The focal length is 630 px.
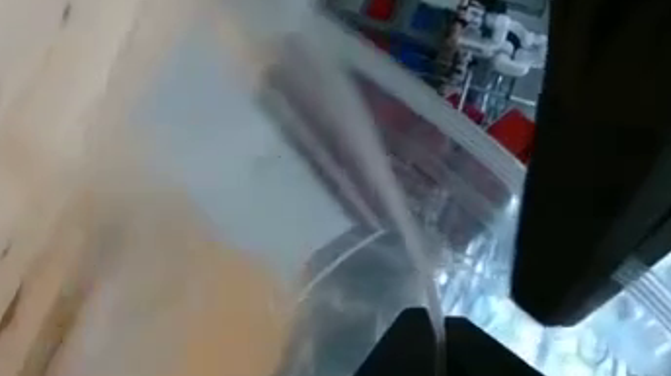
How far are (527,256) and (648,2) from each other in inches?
1.75

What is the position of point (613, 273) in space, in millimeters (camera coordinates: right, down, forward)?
(46, 14, 100)

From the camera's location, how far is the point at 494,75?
135.75 inches

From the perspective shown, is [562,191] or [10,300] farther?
[10,300]

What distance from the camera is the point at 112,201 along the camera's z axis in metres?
0.457

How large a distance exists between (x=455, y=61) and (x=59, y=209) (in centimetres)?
327.4

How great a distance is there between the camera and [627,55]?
0.311 feet

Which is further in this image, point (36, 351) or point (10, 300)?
point (36, 351)

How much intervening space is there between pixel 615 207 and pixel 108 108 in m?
0.384

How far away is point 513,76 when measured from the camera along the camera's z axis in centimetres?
340.4

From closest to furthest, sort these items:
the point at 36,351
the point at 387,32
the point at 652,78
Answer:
1. the point at 652,78
2. the point at 36,351
3. the point at 387,32

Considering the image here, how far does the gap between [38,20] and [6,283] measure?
147 millimetres

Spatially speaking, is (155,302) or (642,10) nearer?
(642,10)

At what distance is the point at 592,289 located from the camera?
0.100m

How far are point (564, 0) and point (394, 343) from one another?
0.065 meters

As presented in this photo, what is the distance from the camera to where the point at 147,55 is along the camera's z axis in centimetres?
45.1

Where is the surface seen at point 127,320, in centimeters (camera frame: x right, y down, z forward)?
(-16.0, 10.3, 49.2)

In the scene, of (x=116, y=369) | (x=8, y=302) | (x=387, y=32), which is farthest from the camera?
(x=387, y=32)

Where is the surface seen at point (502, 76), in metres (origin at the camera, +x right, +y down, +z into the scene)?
(0.920, -0.606, 3.432)

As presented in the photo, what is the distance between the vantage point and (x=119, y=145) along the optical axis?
449 millimetres

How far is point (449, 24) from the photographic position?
342.2 centimetres

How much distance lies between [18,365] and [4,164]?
13.8cm

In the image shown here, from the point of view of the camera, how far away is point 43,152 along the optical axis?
0.366 meters
